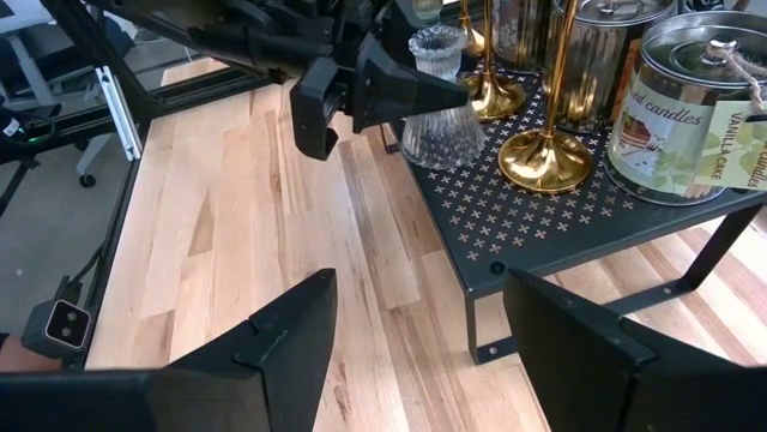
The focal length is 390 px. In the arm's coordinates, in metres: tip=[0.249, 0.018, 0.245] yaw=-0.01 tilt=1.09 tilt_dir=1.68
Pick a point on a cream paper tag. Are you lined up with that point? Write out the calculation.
Cream paper tag: at (731, 167)
Going straight down, the gripper lands: below the image
Offset right in the image ≈ 0.158 m
Offset up in the image ≈ 0.100 m
Image right, in the arm's axes = (cos(yaw), sin(yaw)) = (cos(-0.01), sin(-0.01)) = (1.000, -0.010)
Image up, in the arm's axes = (-sin(yaw), cos(yaw)) = (0.010, 1.000)
Move = offset right × image right + offset up × image up = 0.158 × (1.000, -0.010) + 0.100 × (0.010, 1.000) = (0.159, 0.098) m
Target = tip + move = (0.249, 0.018) + (0.159, 0.098) = (0.408, 0.116) m
Length of the move = √(0.159² + 0.098²) = 0.187 m
Lined up (within 0.02 m)? 0.187 ≥ 0.02, so no
